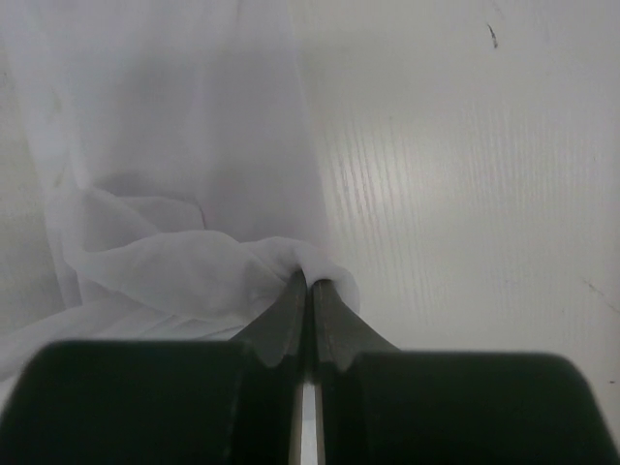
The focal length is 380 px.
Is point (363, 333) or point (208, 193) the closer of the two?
point (363, 333)

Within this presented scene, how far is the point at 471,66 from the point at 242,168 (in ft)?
0.457

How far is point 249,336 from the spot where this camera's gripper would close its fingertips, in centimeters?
6.8

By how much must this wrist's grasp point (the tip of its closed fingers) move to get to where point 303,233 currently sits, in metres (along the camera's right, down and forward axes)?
(-0.005, -0.017, 0.071)

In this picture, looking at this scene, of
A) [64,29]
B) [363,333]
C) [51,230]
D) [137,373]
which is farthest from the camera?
[51,230]

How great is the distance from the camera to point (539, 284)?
0.780 feet

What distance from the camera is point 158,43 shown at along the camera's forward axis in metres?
0.198

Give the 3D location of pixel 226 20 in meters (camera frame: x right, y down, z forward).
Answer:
(-0.047, -0.112, 0.198)

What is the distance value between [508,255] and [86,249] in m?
0.247

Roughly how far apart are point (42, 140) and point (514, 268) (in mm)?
289

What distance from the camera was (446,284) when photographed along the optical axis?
23.4 cm

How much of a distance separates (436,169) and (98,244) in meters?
0.196

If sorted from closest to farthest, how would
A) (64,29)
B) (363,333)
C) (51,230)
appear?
(363,333) → (64,29) → (51,230)

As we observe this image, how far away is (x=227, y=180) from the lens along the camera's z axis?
21.1 centimetres

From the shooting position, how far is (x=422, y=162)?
21.7 cm

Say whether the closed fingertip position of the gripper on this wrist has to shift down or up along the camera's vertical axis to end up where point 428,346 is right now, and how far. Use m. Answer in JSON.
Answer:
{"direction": "down", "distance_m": 0.056}

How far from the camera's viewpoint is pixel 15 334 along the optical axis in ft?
0.748

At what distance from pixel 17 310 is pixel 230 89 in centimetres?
19.1

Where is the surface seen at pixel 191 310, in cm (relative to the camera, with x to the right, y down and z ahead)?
(-6.4, 4.1, 19.5)

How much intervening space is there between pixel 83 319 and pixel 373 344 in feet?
0.651

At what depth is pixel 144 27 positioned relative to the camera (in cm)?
19.7

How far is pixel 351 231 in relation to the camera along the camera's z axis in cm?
22.2

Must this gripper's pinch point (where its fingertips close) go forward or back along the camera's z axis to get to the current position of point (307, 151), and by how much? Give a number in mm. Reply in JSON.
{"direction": "forward", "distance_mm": 62}

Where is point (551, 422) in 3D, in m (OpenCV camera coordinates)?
(0.019, 0.015, 0.029)

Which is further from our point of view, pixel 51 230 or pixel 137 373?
pixel 51 230

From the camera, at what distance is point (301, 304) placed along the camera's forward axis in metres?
0.107

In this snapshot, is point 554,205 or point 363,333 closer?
point 363,333
